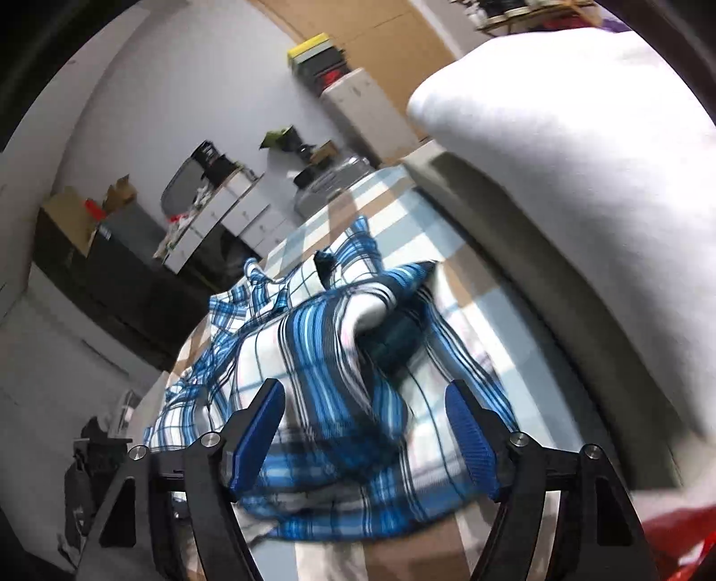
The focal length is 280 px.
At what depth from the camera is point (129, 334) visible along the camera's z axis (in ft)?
6.32

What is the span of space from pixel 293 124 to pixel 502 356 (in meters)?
1.93

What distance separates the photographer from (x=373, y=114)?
3.910 feet

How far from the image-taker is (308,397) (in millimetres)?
133

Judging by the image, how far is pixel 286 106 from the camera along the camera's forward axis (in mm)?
1399

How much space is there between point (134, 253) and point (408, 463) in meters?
2.11

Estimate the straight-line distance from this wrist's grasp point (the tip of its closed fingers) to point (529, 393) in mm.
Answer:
91

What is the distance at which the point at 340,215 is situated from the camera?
0.45 meters

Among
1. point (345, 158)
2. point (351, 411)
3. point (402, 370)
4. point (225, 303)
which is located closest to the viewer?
point (351, 411)

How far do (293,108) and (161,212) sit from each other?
1.29 metres

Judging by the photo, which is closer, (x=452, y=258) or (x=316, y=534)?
(x=316, y=534)

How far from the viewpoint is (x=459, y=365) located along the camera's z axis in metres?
0.15

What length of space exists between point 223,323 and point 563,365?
1.410ft

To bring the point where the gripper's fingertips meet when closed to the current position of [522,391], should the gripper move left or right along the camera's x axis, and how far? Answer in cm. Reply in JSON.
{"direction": "right", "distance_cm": 8.7}

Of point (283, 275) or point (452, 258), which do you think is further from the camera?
point (283, 275)

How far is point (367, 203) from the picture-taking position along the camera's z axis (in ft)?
1.37

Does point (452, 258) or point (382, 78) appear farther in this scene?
point (382, 78)

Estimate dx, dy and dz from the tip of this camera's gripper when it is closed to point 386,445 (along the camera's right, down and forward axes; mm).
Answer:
(10, 34, 1)

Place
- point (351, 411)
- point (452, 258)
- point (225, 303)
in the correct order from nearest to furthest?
point (351, 411) → point (452, 258) → point (225, 303)

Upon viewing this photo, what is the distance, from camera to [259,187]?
1432 mm

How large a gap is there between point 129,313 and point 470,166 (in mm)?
2641

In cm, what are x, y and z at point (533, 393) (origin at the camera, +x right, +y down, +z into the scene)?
(9.3, 4.6, 12.7)

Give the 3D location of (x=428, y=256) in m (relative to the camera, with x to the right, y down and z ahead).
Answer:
(0.058, -0.050, 0.249)

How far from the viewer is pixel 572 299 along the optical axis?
0.333ft

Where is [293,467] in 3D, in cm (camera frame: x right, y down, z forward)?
(-3.9, 8.6, 12.9)

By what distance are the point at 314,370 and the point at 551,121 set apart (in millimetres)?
155

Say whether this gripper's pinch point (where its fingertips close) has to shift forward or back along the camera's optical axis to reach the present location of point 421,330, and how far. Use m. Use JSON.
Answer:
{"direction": "forward", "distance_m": 0.041}
